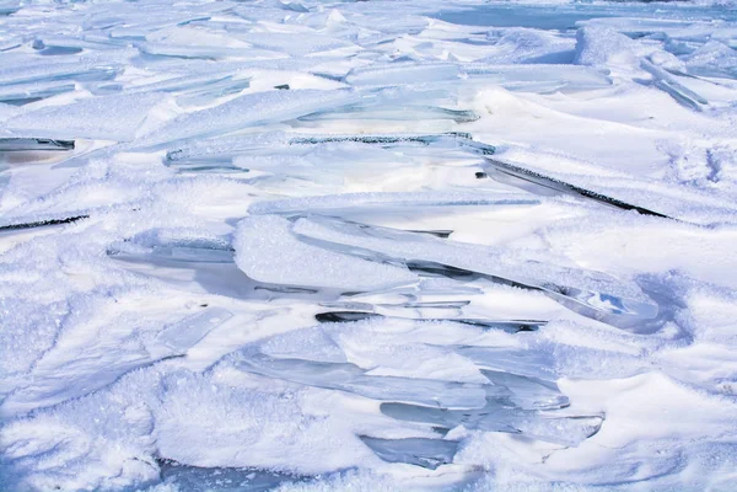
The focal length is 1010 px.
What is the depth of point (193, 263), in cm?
281.1
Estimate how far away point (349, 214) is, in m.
2.899
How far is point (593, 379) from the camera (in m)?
2.370
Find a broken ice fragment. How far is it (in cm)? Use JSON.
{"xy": [482, 263], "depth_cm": 272.6}
